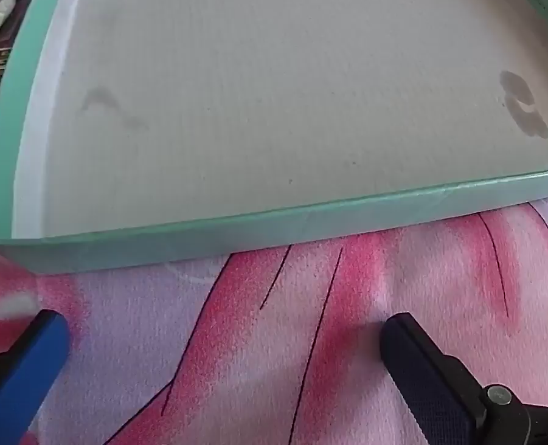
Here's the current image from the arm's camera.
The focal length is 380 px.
[INFO] distance from camera to the spot at pixel 189,285: 110 mm
[INFO] farther from lens, the spot at pixel 405,21 or the spot at pixel 85,44: the spot at pixel 405,21
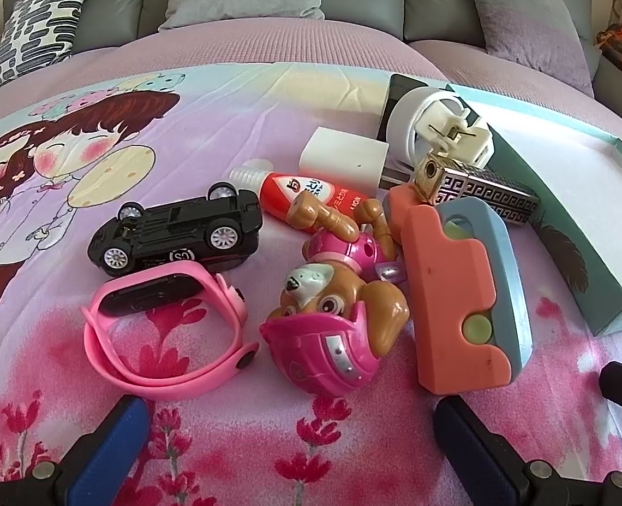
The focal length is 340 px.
[INFO] distance from camera to the spot at pixel 392,377: 109 mm
[INFO] farther from lens, the spot at pixel 408,217 or the spot at pixel 105,412: the spot at pixel 408,217
